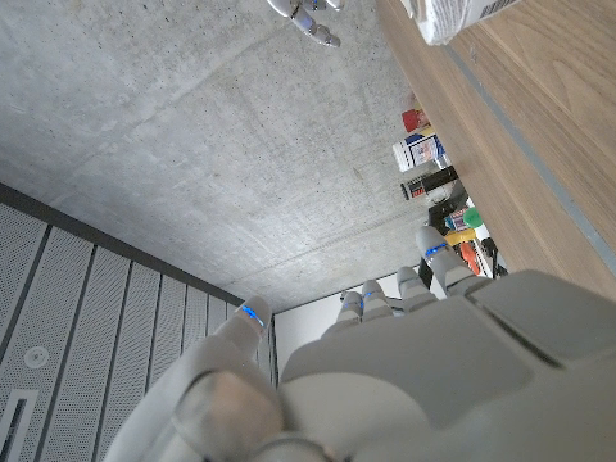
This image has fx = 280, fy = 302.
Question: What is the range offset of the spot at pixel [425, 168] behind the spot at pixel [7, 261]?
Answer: about 37.1 centimeters

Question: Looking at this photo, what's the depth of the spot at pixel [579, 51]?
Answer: about 20.6 centimeters

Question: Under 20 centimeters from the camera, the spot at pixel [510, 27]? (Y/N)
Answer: N

